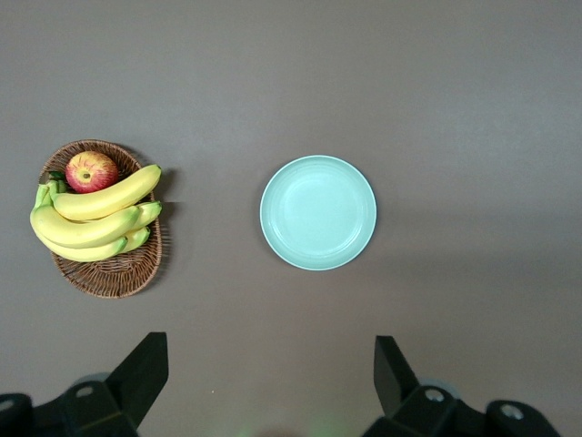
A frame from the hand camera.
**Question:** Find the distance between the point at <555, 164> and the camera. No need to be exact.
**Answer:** Looks like 604 millimeters.

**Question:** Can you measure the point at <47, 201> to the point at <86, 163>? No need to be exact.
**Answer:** The distance is about 92 millimeters.

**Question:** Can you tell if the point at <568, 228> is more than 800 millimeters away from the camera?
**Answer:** nope

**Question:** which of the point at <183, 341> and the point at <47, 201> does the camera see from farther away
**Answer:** Looks like the point at <183, 341>.

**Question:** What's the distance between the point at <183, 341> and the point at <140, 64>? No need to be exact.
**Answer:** Around 509 millimeters.

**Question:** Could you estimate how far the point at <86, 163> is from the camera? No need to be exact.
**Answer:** 557 millimeters, roughly.

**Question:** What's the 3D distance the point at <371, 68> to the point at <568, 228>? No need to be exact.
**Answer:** Roughly 449 millimeters.

